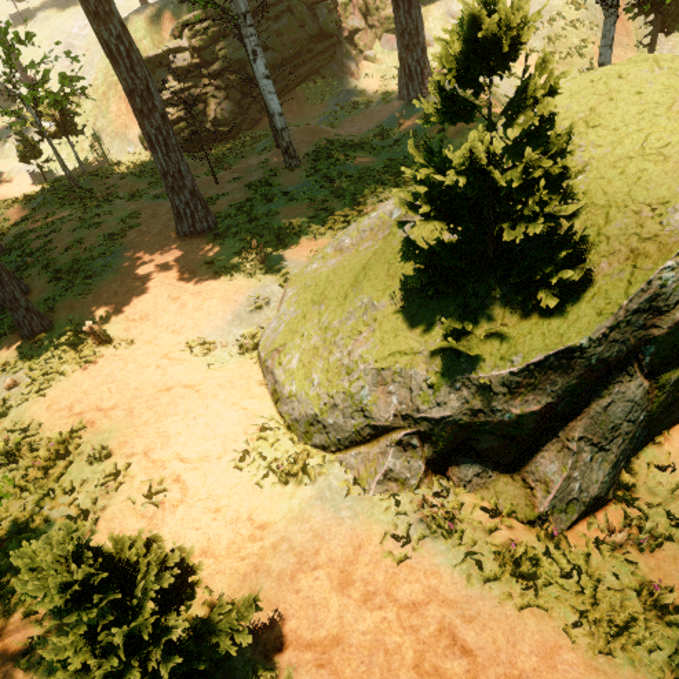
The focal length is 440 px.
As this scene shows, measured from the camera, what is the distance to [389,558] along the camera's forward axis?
6707mm

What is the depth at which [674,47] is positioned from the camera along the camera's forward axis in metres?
27.9

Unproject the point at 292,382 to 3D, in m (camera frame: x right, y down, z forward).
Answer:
(-0.97, 0.94, 9.29)

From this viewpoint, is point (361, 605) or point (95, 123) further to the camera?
point (95, 123)

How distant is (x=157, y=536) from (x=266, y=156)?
2384 cm

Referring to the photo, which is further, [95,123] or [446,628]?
[95,123]

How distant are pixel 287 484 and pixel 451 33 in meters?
7.48

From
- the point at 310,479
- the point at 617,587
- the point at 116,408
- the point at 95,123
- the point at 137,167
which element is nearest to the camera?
the point at 617,587

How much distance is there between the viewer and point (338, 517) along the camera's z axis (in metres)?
7.50

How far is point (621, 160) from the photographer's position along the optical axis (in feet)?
23.0

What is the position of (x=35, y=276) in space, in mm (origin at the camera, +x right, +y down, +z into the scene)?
(-11581, -2315, 17579)

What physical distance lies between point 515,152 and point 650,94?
3537 mm

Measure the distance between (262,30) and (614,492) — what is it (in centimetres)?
3403

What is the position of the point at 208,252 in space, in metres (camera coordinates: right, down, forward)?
(-4.70, -3.05, 16.47)

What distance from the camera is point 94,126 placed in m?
35.0

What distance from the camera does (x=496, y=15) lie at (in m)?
5.00

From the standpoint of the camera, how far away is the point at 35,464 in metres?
9.75

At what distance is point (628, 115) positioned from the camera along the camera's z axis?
7.58 meters

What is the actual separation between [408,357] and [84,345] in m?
10.2

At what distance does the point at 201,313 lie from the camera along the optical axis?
43.9ft

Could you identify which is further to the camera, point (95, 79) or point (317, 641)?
point (95, 79)

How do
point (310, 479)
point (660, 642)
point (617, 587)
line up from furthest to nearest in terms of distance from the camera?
1. point (310, 479)
2. point (617, 587)
3. point (660, 642)

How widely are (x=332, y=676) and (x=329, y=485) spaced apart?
3.08 m
